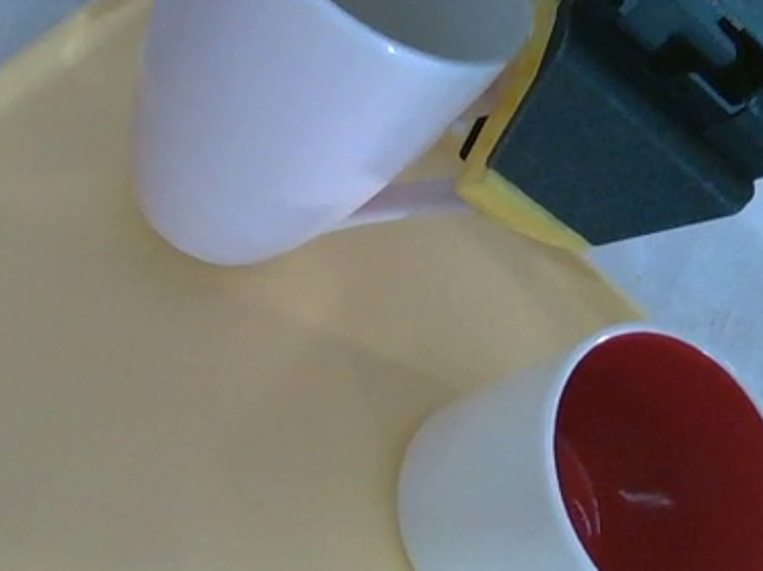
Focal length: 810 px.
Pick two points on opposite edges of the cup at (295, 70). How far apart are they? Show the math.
Physical size ≈ 8.4 cm
Opposite edges: (141, 70), (502, 70)
Apparent size = 502 - 141 = 361 px
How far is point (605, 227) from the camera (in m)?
0.193
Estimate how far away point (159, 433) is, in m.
0.244
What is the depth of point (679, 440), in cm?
24.7
